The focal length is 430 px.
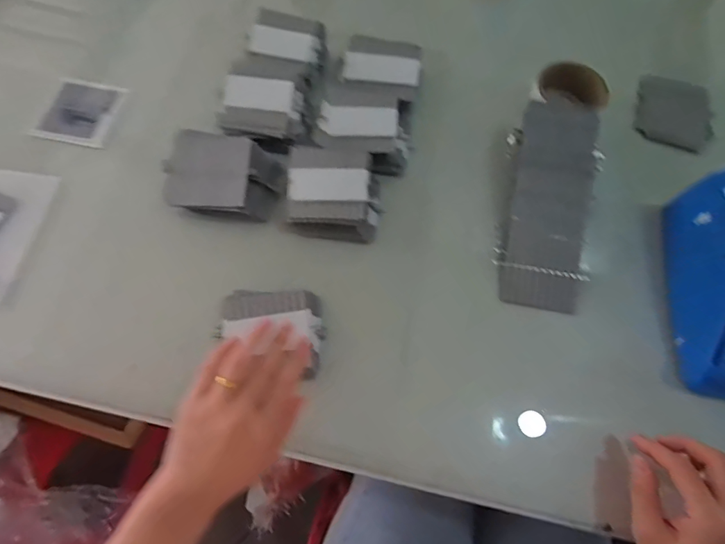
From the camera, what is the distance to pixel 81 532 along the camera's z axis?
619 mm

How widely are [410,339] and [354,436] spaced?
13.8cm

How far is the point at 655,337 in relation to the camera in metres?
0.44

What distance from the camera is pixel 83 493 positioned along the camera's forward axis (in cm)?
64.2

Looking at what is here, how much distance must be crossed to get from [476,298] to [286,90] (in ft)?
1.05

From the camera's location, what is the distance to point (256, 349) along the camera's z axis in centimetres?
35.5

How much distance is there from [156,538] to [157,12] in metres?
0.78

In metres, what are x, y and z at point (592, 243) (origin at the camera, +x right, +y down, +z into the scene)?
(0.248, -0.030, 0.465)

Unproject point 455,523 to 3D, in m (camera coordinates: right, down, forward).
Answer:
(0.111, 0.303, 0.518)

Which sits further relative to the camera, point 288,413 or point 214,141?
point 214,141

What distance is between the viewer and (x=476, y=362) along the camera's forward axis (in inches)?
18.84

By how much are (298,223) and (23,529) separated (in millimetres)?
584

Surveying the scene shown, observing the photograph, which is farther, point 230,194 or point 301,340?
point 230,194

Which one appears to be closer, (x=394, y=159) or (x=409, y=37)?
(x=394, y=159)

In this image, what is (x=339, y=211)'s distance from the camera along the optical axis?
45.2 cm

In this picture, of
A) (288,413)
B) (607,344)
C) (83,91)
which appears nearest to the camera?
(288,413)

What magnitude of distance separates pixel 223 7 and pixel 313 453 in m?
0.70

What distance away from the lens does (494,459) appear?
458 mm

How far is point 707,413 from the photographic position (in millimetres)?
421

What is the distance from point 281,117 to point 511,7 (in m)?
0.69

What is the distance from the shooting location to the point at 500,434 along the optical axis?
0.46 metres

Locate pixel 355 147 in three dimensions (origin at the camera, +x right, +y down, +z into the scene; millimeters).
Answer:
(-8, -141, 486)

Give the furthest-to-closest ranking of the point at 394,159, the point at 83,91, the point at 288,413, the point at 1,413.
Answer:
the point at 1,413 > the point at 83,91 > the point at 394,159 > the point at 288,413
